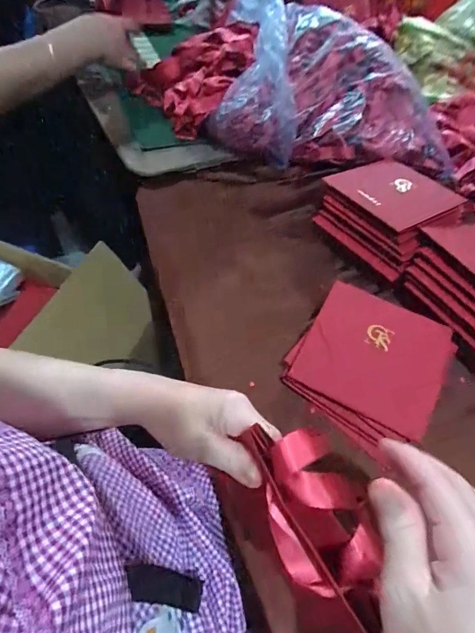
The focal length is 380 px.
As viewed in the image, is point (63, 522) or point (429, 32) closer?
point (63, 522)

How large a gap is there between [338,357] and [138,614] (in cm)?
29.0

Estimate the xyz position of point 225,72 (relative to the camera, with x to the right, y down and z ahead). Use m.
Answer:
(-0.018, -0.379, 0.592)

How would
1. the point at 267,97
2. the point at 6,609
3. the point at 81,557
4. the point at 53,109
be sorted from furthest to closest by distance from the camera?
the point at 53,109 → the point at 267,97 → the point at 81,557 → the point at 6,609

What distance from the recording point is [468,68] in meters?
0.850

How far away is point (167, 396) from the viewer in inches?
11.27

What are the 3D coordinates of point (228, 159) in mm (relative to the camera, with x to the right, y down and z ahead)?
(-15, -252, 612)

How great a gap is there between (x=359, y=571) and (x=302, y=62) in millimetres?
630

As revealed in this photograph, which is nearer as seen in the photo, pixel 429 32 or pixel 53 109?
pixel 53 109

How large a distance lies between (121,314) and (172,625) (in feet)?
2.460

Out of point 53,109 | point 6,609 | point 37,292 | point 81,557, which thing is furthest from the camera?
point 37,292

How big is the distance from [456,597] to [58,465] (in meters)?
0.225

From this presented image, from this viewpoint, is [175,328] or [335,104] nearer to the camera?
[175,328]

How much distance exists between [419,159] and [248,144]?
26.9 cm

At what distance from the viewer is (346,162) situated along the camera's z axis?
0.601m

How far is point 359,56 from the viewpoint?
0.576 meters

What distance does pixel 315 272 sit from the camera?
0.526 metres

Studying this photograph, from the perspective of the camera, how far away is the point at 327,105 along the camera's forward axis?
0.577m

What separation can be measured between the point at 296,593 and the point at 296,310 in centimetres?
30.7

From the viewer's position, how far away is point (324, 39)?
57.8 centimetres

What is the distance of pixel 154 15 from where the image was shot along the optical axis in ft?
2.884

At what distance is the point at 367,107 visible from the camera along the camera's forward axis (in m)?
0.577

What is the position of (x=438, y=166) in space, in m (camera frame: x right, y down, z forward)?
(0.316, -0.237, 0.607)
